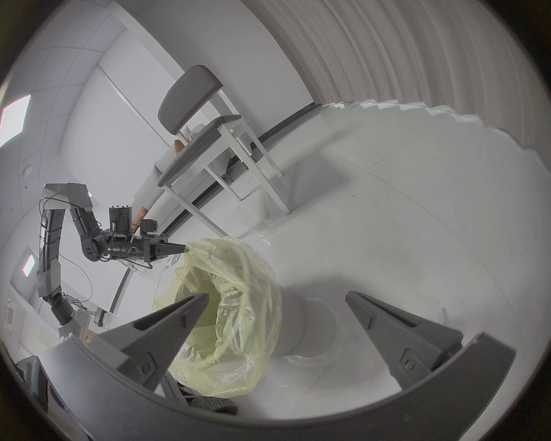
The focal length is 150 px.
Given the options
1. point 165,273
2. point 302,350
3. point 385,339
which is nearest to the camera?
point 385,339

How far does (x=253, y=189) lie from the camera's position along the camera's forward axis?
102.1 centimetres

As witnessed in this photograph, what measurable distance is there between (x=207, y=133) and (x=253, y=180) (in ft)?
2.500

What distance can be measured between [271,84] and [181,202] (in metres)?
1.977

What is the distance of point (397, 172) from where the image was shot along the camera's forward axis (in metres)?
0.420

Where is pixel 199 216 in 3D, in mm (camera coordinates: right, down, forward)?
(-341, -21, 622)

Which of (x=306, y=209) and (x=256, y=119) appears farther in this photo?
(x=256, y=119)

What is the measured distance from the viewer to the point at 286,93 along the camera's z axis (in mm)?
1603

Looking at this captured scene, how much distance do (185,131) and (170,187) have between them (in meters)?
1.469

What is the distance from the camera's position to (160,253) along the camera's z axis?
27.1cm

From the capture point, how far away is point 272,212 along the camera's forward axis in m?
0.703

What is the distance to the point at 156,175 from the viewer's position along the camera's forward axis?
1.631 metres

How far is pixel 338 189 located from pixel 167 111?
94.2 centimetres

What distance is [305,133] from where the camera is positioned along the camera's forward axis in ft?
3.952

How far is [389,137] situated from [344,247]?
616 mm

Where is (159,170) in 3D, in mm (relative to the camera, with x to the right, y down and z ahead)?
(-1558, -697, 1637)

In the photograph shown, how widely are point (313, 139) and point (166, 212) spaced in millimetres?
1694

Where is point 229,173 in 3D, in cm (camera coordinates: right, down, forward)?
(-58.8, -61.5, 181.8)

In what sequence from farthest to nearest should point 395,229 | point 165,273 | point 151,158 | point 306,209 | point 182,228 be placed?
point 151,158 > point 182,228 > point 165,273 > point 306,209 > point 395,229

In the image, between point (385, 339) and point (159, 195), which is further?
point (159, 195)

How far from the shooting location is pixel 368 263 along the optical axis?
324 mm

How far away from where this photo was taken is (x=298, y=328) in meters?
0.301

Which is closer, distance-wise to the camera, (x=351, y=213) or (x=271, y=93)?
(x=351, y=213)
